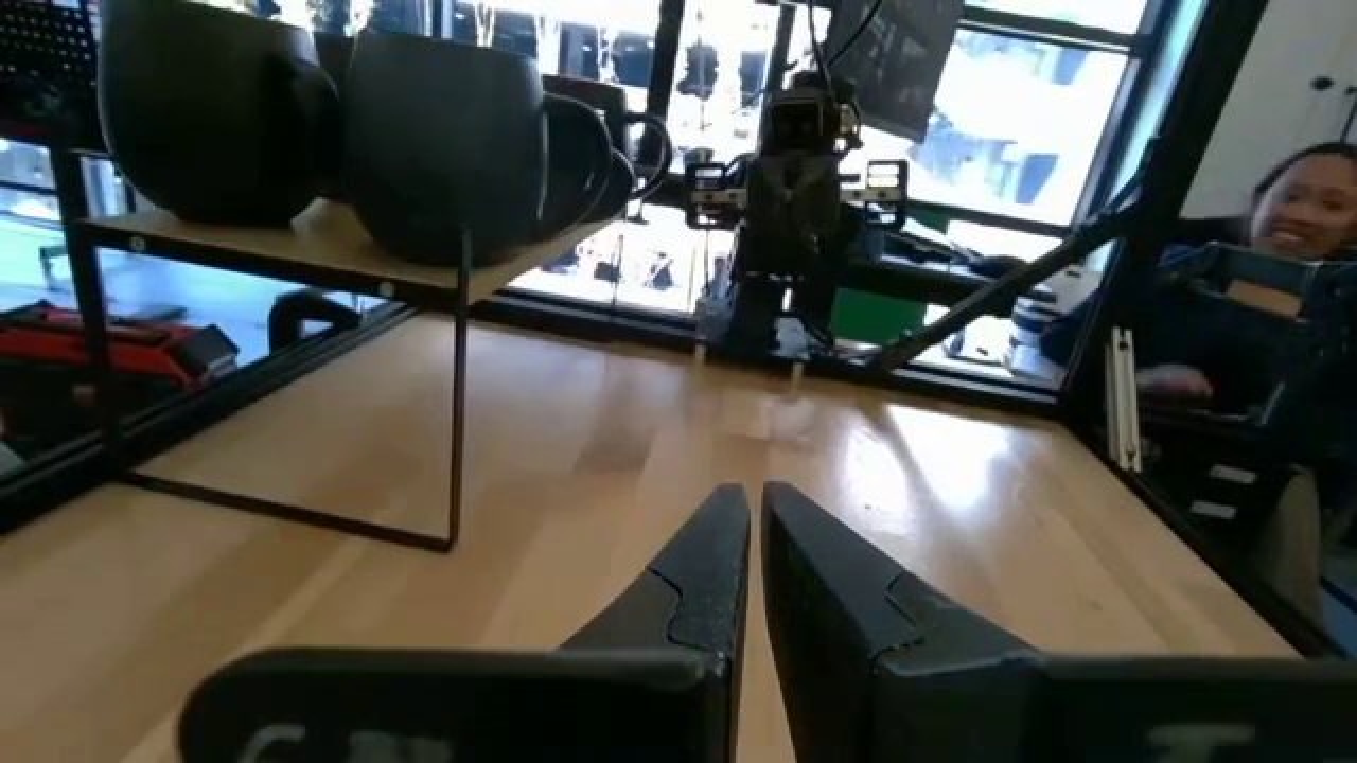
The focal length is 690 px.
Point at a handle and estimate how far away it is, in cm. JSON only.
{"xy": [577, 130], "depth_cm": 37.9}
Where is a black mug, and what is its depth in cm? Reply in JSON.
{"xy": [450, 109], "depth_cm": 31.9}
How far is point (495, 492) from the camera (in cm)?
44.4
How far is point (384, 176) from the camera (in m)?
0.33
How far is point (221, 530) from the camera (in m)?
0.36
